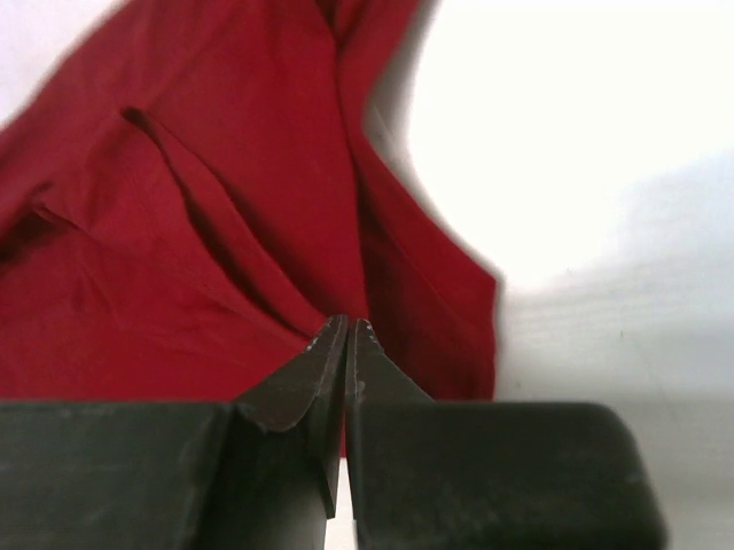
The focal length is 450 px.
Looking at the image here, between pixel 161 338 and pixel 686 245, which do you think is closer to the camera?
pixel 686 245

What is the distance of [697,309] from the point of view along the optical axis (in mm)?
139

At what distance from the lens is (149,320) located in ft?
0.844

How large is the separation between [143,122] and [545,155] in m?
0.205

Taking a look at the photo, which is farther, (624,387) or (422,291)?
(422,291)

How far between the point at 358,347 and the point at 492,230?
0.259 feet

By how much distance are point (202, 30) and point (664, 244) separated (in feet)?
0.709

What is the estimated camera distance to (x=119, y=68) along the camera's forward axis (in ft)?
0.797

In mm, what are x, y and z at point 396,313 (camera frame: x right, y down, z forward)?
(12, 13, 186)

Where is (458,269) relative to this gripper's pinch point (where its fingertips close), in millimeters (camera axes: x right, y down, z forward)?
(41, -21, 22)

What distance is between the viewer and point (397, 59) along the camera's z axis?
0.179 meters

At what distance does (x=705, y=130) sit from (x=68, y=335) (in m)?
0.354

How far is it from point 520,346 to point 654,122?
86 mm

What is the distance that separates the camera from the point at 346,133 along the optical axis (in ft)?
0.614

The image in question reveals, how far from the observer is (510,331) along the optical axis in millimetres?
168

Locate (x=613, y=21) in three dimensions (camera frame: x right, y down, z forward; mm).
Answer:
(79, -84, 142)

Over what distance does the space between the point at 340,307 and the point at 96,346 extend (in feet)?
0.611

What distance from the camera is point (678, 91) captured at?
136 mm

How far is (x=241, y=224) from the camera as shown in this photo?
0.707 feet

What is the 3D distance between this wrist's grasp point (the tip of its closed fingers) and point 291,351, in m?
0.071

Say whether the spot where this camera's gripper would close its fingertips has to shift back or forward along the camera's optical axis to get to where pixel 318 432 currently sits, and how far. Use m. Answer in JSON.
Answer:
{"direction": "back", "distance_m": 0.069}

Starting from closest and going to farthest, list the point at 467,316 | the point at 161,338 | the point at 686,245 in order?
the point at 686,245
the point at 467,316
the point at 161,338

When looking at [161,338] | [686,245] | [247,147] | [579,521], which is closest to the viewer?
[579,521]

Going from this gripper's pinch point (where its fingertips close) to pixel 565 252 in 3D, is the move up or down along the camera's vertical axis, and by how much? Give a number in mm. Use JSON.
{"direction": "up", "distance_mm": 27}

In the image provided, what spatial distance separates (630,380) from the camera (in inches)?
5.95

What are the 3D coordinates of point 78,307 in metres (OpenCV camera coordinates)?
(-0.189, 0.017, 0.291)

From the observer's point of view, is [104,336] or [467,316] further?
[104,336]
